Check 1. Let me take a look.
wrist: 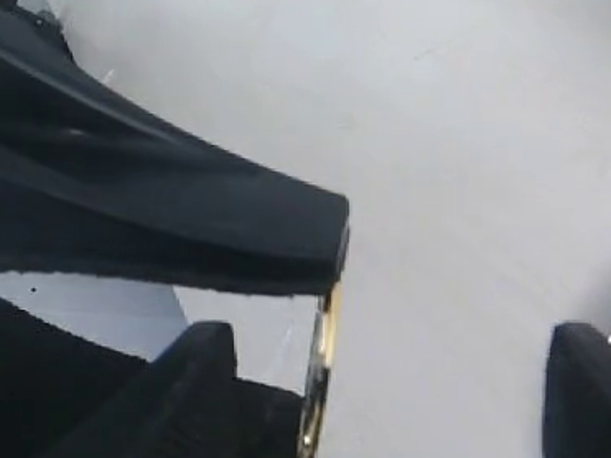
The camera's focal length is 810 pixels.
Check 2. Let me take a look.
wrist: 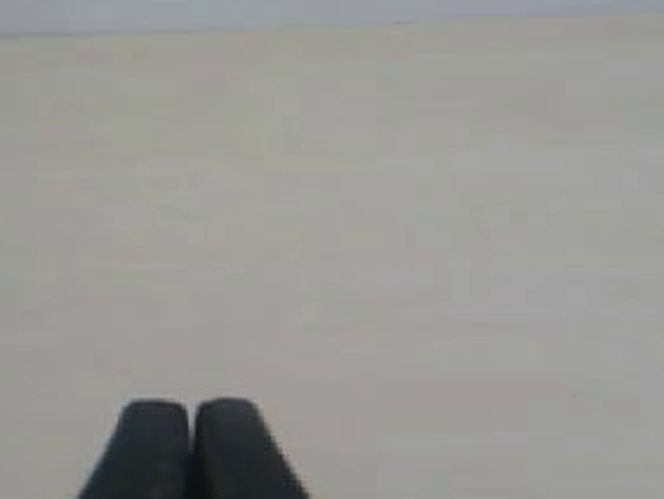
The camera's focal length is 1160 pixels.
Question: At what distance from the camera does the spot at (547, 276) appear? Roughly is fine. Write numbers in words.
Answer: forty-eight centimetres

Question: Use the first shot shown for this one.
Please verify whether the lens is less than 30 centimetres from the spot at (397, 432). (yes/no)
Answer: no

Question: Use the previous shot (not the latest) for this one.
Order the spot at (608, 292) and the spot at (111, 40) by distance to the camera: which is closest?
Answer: the spot at (608, 292)

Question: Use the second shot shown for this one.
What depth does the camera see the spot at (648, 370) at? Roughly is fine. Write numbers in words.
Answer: forty-four centimetres

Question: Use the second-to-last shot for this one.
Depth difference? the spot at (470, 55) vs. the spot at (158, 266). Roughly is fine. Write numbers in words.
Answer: thirty-six centimetres

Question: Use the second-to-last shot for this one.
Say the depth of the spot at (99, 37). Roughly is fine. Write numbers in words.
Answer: one hundred nineteen centimetres

